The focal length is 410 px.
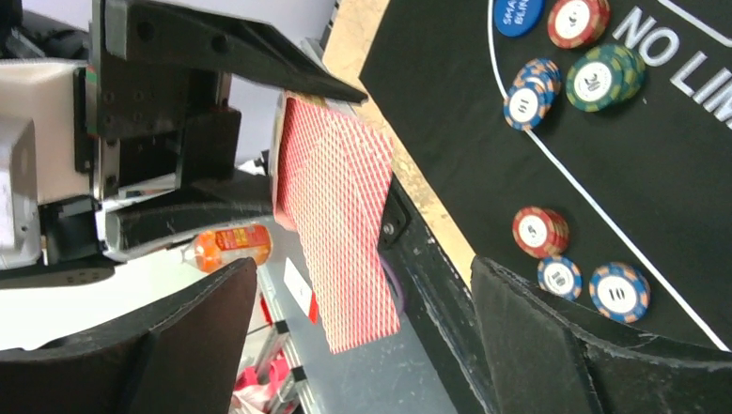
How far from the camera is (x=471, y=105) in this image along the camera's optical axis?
414mm

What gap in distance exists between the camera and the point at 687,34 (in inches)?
10.22

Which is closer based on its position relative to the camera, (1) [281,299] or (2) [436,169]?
(2) [436,169]

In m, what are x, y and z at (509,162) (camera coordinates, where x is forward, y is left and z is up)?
(0.381, -0.134, 0.041)

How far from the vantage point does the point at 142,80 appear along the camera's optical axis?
184 millimetres

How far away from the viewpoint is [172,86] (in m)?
0.20

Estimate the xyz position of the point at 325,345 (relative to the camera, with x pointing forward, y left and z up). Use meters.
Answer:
(0.738, 0.074, -0.252)

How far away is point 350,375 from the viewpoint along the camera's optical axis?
669mm

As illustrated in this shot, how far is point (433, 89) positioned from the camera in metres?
0.46

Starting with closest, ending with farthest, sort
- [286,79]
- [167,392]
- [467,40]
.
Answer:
[167,392] → [286,79] → [467,40]

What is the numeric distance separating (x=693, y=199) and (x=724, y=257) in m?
0.04

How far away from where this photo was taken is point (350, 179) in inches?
6.28

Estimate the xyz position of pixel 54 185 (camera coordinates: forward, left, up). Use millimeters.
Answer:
(179, 138, 10)

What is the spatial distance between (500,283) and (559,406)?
0.04 metres

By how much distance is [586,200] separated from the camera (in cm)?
32.4

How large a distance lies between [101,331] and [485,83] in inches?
15.22

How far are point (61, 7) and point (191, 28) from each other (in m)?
0.50

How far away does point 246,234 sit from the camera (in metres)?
0.87

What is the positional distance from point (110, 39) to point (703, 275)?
35.5 centimetres

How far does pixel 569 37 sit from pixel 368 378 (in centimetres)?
52.5

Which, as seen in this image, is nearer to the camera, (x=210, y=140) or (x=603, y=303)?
(x=210, y=140)

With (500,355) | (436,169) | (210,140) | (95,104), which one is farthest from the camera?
(436,169)

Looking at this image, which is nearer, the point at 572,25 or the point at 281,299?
the point at 572,25
